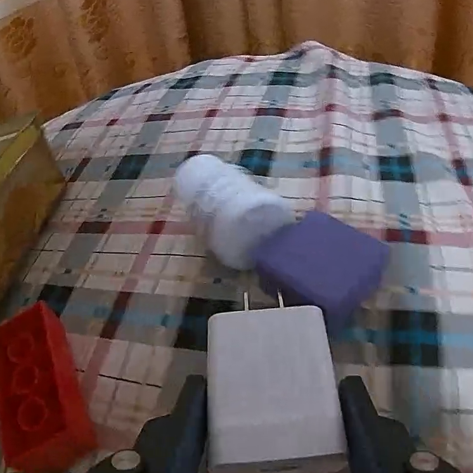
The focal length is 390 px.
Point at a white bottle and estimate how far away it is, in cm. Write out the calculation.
Pixel: (233, 213)
Opposite edges: (201, 232), (252, 177)
Apparent size = sqrt((252 - 201)**2 + (232 - 177)**2) = 75 px
Actual size ~ 3.0 cm
Distance from the camera = focal length * actual size / apparent size = 390 * 3.0 / 75 = 15.6 cm
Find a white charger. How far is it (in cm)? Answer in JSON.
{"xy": [267, 356], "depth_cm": 11.5}
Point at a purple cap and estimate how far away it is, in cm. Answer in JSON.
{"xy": [321, 267], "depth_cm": 14.3}
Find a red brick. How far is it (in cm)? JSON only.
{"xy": [39, 388], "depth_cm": 11.9}
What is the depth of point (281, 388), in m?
0.107
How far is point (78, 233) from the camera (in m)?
0.200
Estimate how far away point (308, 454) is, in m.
0.095
